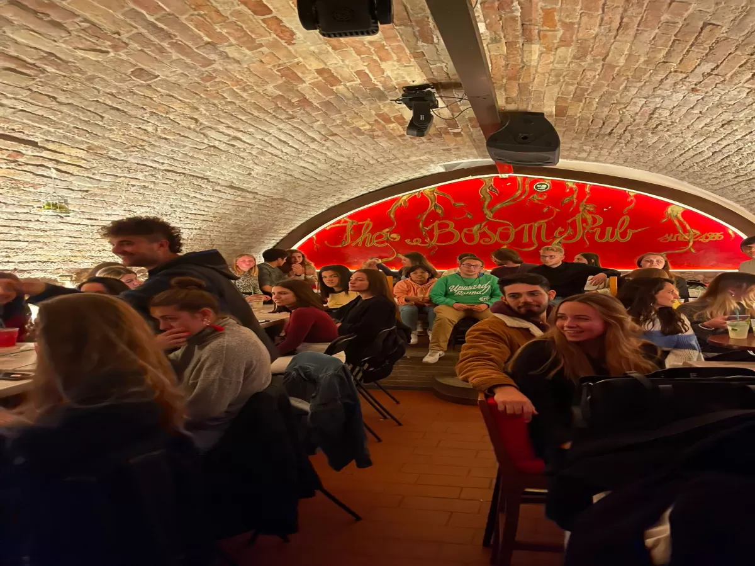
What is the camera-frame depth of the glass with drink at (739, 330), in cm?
324.2
